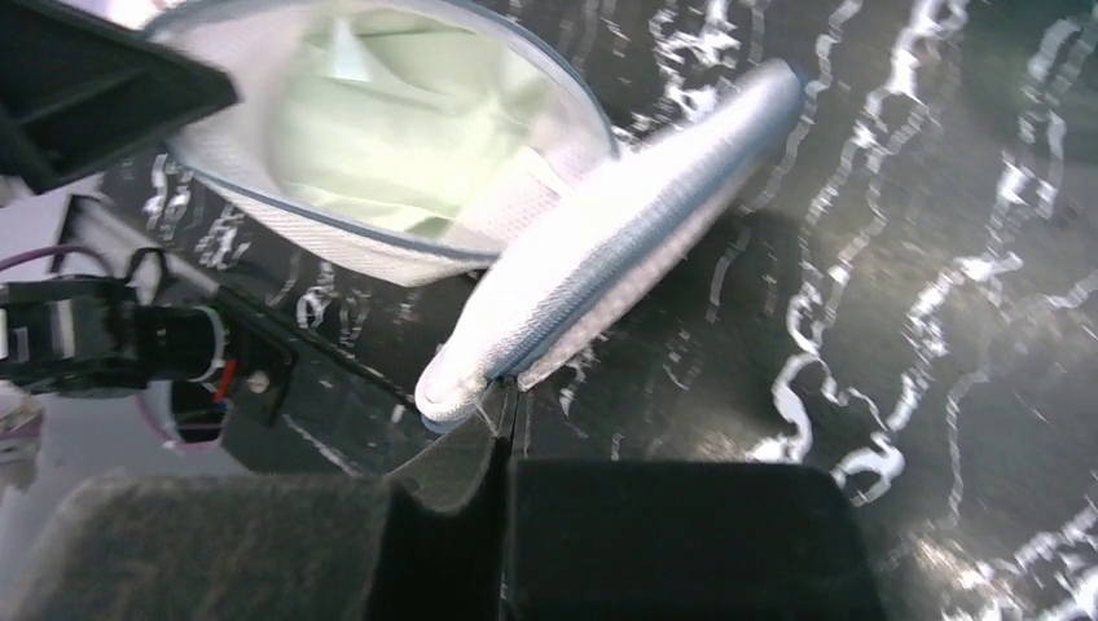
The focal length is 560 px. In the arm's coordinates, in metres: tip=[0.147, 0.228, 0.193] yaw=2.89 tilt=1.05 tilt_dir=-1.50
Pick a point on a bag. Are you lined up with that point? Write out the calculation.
Bag: pixel (413, 130)
Where the gripper would land, going straight down: (690, 373)
Gap right in the image ~ -0.114 m
Gap up in the image ~ 0.127 m
Image right, in the arm's axes = (cos(yaw), sin(yaw)) = (cos(2.89), sin(2.89)) = (-0.969, 0.249)
Image up, in the arm's axes = (-sin(yaw), cos(yaw)) = (-0.249, -0.969)
Move = gap right * image right + gap up * image up = -0.114 * (-0.969, 0.249) + 0.127 * (-0.249, -0.969) = (0.079, -0.151) m
Target = tip + move = (0.147, 0.228) + (0.079, -0.151) = (0.226, 0.077) m
Length of the move = sqrt(0.079**2 + (-0.151)**2) = 0.170 m
Lined up (within 0.02 m)? 0.170 >= 0.02, so no
